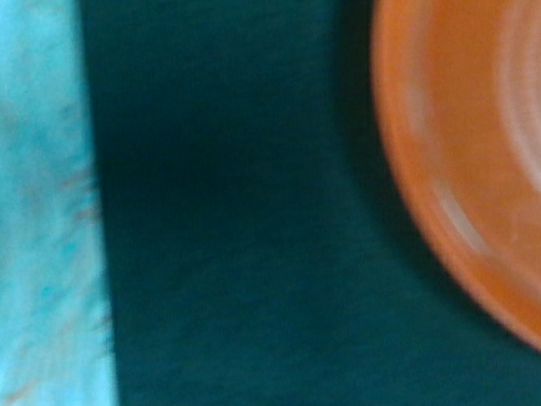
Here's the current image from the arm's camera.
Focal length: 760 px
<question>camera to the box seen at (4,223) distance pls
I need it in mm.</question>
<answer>roughly 165 millimetres</answer>
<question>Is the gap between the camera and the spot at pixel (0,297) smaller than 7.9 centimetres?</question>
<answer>nope</answer>
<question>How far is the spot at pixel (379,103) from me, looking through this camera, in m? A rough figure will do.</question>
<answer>roughly 0.21 metres</answer>
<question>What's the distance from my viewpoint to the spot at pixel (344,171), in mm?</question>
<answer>roughly 226 millimetres</answer>
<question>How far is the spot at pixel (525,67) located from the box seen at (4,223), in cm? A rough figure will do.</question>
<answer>roughly 15 centimetres</answer>
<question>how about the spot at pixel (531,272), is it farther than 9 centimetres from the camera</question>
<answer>yep</answer>
